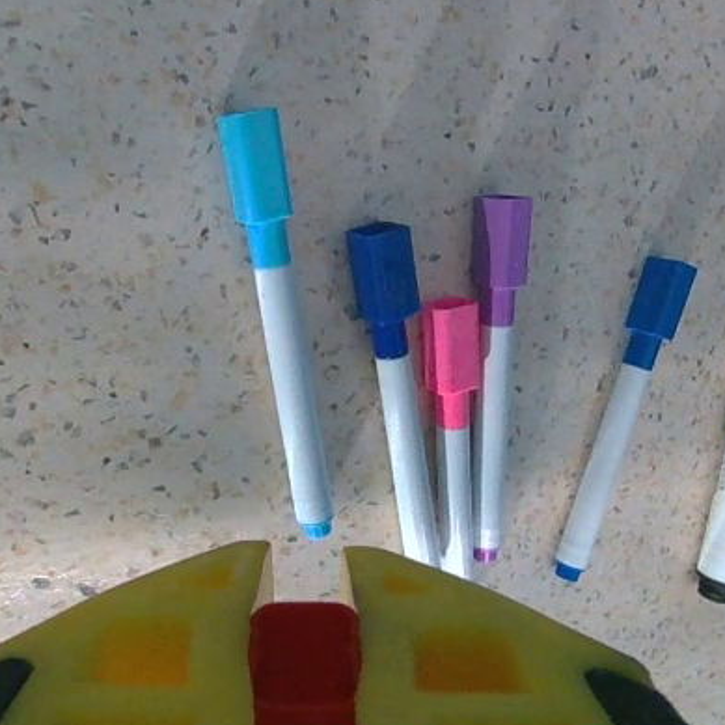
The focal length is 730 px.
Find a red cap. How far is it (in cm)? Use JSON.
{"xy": [304, 681], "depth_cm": 7.3}
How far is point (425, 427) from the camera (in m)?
0.203
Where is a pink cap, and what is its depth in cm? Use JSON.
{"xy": [453, 347], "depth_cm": 19.0}
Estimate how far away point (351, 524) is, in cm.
20.0
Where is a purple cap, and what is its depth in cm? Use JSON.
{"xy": [502, 241], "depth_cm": 19.0}
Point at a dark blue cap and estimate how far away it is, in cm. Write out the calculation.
Location: (383, 271)
Edges: (377, 222), (393, 357)
Apparent size = sqrt((393 - 377)^2 + (357 - 222)^2) = 136 px
Actual size: about 3.4 cm
Distance = focal length * actual size / apparent size = 730 * 3.4 / 136 = 18.2 cm
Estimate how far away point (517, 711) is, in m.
0.057
